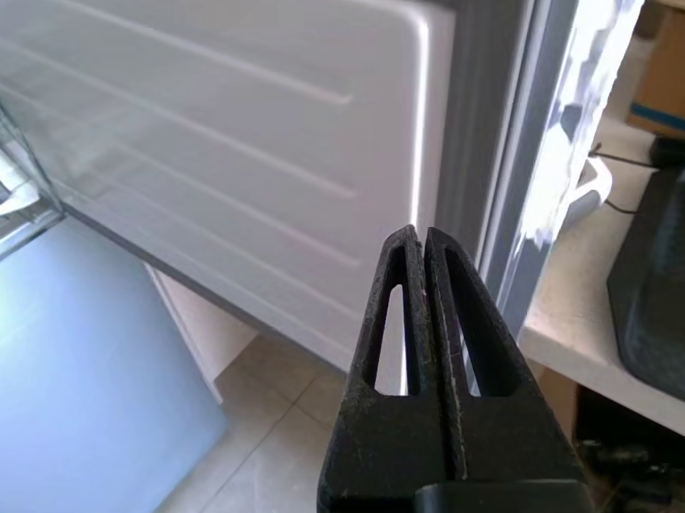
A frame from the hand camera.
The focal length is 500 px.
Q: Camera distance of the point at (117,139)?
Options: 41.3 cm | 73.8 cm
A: 41.3 cm
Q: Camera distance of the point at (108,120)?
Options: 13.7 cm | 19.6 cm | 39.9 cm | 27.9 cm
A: 39.9 cm
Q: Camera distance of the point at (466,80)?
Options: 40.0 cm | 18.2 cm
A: 18.2 cm
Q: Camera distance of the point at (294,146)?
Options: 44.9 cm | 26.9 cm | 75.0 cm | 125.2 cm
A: 26.9 cm
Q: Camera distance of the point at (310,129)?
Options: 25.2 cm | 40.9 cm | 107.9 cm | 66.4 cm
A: 25.2 cm
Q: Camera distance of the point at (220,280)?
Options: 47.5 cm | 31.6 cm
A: 47.5 cm
